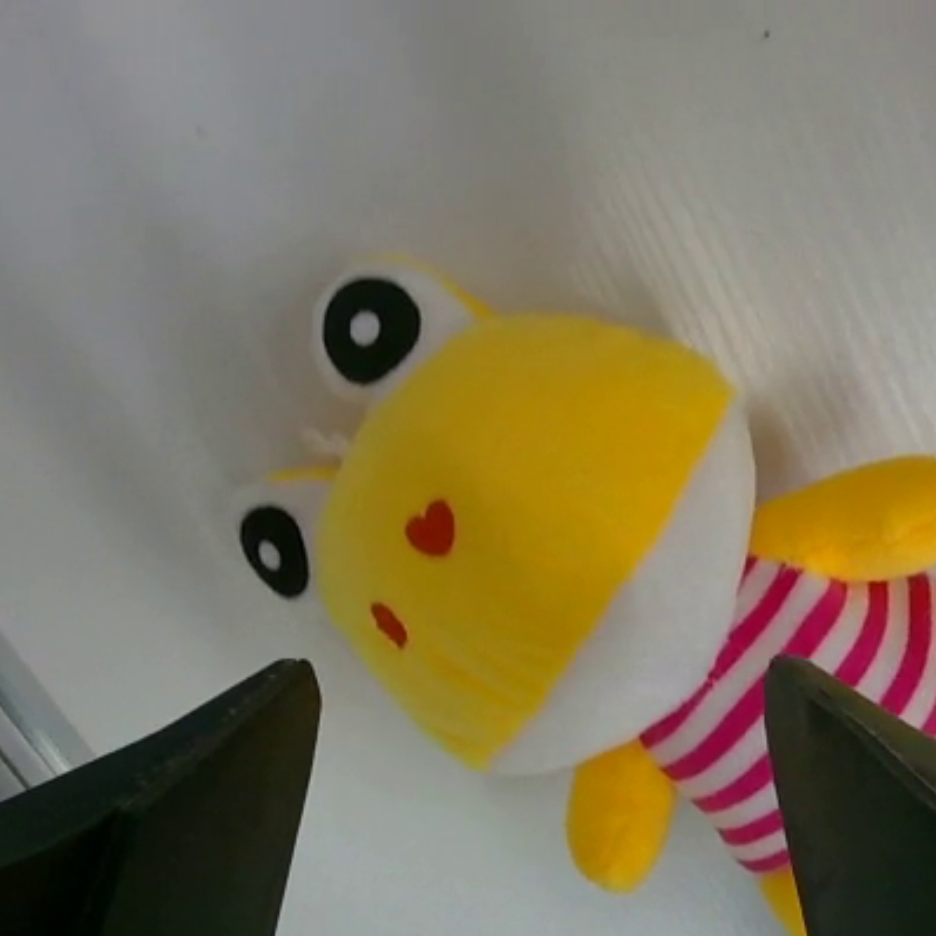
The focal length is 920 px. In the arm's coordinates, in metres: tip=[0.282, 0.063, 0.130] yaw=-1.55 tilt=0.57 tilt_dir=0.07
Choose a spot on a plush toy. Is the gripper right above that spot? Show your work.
Plush toy: pixel (537, 542)
Spot straight below the gripper: (545, 617)
Error right in the picture ≈ -0.002 m
Error up in the picture ≈ 0.014 m
Picture right, in the arm's axes = (cos(yaw), sin(yaw)) = (cos(-1.55), sin(-1.55)) = (0.021, -1.000)
Picture up, in the arm's axes = (-sin(yaw), cos(yaw)) = (1.000, 0.021)
Move = error right × picture right + error up × picture up = -0.002 × (0.021, -1.000) + 0.014 × (1.000, 0.021) = (0.014, 0.002) m
Target = tip + move = (0.282, 0.063) + (0.014, 0.002) = (0.296, 0.065) m
Distance to move = √(0.014² + 0.002²) = 0.014 m
Lined up (within 0.02 m)? 0.014 < 0.02, so yes
